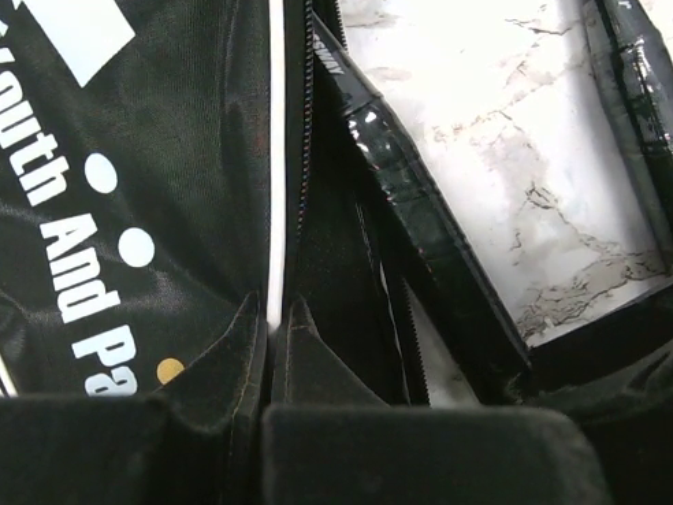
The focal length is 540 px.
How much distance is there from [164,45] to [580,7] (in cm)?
17.0

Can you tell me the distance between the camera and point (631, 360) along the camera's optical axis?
0.152m

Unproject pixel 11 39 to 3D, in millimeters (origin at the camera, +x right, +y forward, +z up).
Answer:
(-107, 166, 70)

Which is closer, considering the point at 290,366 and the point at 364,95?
the point at 290,366

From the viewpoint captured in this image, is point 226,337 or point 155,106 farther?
point 155,106

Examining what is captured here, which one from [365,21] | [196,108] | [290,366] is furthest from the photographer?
[365,21]

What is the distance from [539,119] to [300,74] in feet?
0.407

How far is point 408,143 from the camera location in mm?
183

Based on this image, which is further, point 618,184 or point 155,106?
point 618,184

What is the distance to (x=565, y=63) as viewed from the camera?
0.223 m

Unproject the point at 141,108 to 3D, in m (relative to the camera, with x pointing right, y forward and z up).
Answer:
(-0.062, 0.166, 0.046)

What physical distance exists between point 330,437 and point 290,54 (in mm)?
122

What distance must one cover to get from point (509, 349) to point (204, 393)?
129 millimetres

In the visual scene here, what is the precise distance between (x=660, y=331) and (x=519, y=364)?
4.8cm

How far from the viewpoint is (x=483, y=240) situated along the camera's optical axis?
0.709 ft

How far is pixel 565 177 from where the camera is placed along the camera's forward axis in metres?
0.223

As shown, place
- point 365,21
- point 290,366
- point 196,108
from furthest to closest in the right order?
1. point 365,21
2. point 196,108
3. point 290,366

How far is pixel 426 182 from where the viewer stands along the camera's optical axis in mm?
182

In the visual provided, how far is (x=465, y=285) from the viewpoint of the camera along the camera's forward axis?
18.2 centimetres

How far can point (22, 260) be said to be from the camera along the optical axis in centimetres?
17.2

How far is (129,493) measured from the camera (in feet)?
0.110

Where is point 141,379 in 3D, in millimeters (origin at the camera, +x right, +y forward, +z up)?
(-63, 169, -41)

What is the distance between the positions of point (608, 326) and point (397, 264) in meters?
0.068
